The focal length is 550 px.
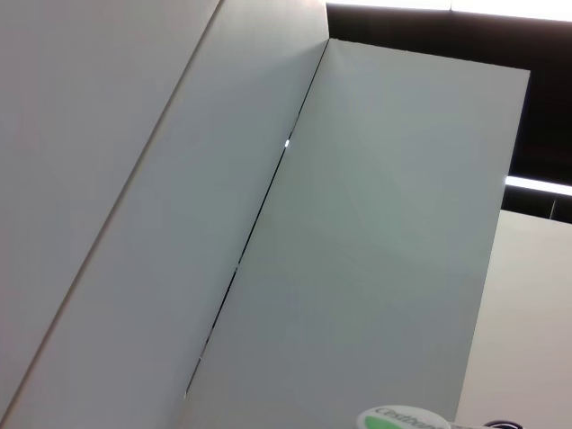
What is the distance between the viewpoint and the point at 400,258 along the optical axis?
0.923 meters

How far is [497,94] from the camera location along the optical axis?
1.038 meters

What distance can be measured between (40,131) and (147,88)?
15.1cm

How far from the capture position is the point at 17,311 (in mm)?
473

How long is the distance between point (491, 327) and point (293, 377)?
2063mm

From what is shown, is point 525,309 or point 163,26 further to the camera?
point 525,309

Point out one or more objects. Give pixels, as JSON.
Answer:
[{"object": "white cap", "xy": [403, 419]}]

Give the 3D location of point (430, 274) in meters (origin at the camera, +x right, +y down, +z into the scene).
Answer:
(0.236, 0.099, 0.903)

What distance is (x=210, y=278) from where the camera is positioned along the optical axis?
0.858 m

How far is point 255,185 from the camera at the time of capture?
95.0 centimetres

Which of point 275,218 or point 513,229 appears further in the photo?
point 513,229

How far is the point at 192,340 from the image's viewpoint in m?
0.849

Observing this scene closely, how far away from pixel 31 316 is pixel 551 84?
10.925ft

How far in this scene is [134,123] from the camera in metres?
0.566

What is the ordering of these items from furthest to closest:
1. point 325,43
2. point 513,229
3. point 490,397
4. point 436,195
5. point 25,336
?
point 513,229, point 490,397, point 325,43, point 436,195, point 25,336

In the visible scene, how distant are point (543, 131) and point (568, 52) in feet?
2.352

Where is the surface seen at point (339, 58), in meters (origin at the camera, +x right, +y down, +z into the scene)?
(0.110, -0.323, 1.138)

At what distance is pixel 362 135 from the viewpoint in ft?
3.422
